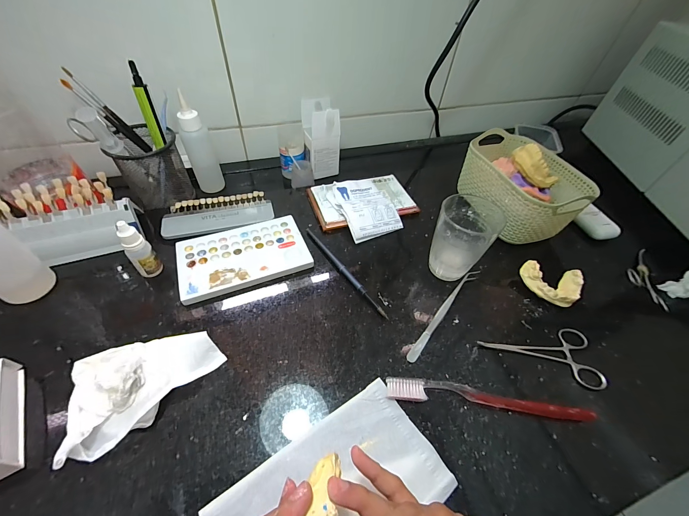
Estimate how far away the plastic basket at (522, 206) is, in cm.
43.0
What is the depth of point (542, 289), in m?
0.338
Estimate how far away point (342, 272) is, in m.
0.360
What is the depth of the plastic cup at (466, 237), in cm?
35.3
